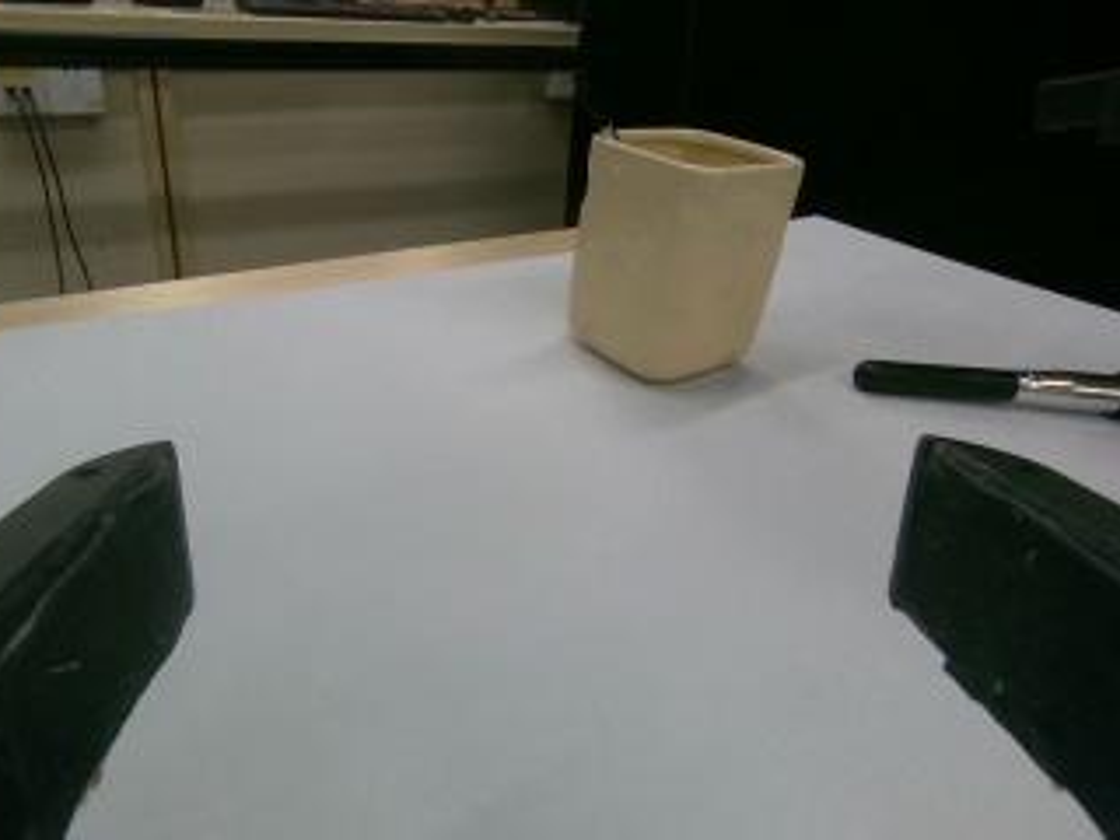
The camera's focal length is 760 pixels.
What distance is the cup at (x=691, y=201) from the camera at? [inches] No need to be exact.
13 inches
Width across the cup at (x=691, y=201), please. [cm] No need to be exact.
10 centimeters
